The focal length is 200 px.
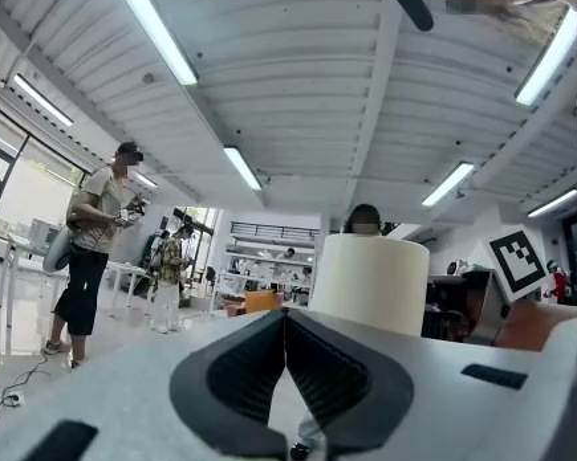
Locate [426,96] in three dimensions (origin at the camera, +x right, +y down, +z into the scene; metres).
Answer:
(1.474, -1.390, 1.602)

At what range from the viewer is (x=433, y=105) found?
1.693 metres

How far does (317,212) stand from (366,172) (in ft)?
5.521

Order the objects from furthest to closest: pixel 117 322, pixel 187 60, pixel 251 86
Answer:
pixel 117 322
pixel 251 86
pixel 187 60

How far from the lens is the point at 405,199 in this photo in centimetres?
391.6

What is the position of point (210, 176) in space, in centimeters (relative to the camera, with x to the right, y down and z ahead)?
(-169.5, -115.1, 404.9)

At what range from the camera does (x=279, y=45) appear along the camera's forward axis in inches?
53.98

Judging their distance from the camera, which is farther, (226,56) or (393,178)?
(393,178)

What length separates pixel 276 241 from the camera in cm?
447.0

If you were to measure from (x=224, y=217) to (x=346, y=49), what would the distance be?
4950mm

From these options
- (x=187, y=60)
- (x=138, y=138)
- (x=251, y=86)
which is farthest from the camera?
(x=138, y=138)

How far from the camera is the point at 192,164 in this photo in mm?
3623

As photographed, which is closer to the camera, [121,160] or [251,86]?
[121,160]

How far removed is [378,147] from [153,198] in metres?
5.718

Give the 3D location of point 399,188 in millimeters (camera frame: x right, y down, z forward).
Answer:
(2150, -778, 3526)

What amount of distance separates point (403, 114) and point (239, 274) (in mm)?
3960

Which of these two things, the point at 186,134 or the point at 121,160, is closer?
the point at 121,160

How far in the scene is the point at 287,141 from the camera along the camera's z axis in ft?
8.904

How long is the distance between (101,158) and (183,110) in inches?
129.86

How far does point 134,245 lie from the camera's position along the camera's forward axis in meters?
4.737

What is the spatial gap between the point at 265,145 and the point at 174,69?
1.718 m

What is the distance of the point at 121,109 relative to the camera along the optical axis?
213.4cm

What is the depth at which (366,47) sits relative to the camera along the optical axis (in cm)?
127.3
